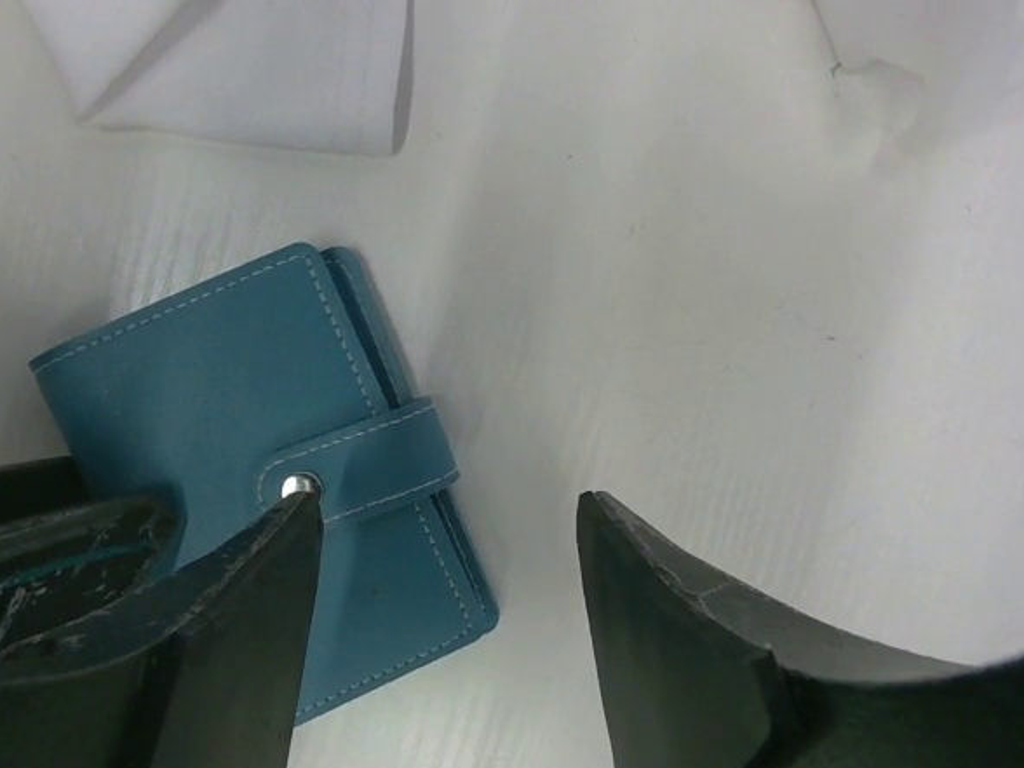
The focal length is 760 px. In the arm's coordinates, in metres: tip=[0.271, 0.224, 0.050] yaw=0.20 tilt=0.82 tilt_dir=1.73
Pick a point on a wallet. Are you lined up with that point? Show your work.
Wallet: at (234, 390)
Where the gripper would land if it went straight down: (442, 486)
Gap right in the picture: about -0.046 m
Gap up in the picture: about 0.023 m
Picture right, in the arm's axes = (cos(yaw), sin(yaw)) = (cos(0.20), sin(0.20)) = (0.980, 0.199)
Picture up, in the arm's axes = (-sin(yaw), cos(yaw)) = (-0.199, 0.980)
Move = gap right * picture right + gap up * picture up = -0.046 * (0.980, 0.199) + 0.023 * (-0.199, 0.980) = (-0.050, 0.013) m
New position = tip + move = (0.271, 0.224) + (-0.050, 0.013) = (0.221, 0.237) m
Distance to move = sqrt((-0.050)^2 + 0.013^2) = 0.052 m
Lined up (within 0.02 m)? 0.052 >= 0.02, so no
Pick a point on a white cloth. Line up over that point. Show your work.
White cloth: at (234, 70)
Where the gripper would land if it went straight down: (442, 486)
Gap right in the picture: about -0.048 m
Gap up in the picture: about 0.096 m
Picture right, in the arm's axes = (cos(yaw), sin(yaw)) = (cos(0.20), sin(0.20)) = (0.980, 0.199)
Picture up, in the arm's axes = (-sin(yaw), cos(yaw)) = (-0.199, 0.980)
Move = gap right * picture right + gap up * picture up = -0.048 * (0.980, 0.199) + 0.096 * (-0.199, 0.980) = (-0.066, 0.085) m
New position = tip + move = (0.271, 0.224) + (-0.066, 0.085) = (0.205, 0.309) m
Distance to move = sqrt((-0.066)^2 + 0.085^2) = 0.108 m
Lined up already (within 0.02 m)? 0.108 >= 0.02, so no
